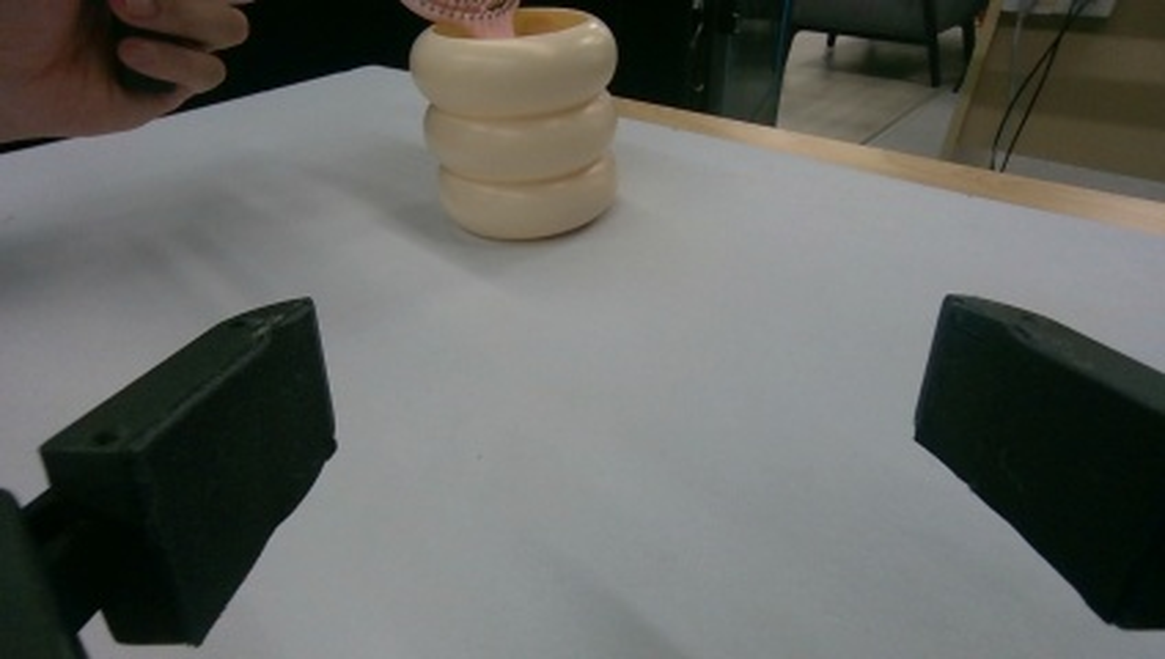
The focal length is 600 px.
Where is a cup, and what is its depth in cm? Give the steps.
Pixel: (517, 130)
Endpoints: (428, 140), (615, 110)
Apparent span = √((615 − 428)² + (140 − 110)²) = 189 px
True span ≈ 9.6 cm
Depth = focal length × true span / apparent span = 600 × 9.6 / 189 = 30.5 cm
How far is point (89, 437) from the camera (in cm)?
5.7
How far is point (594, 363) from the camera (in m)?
0.23
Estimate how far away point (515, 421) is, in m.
0.21
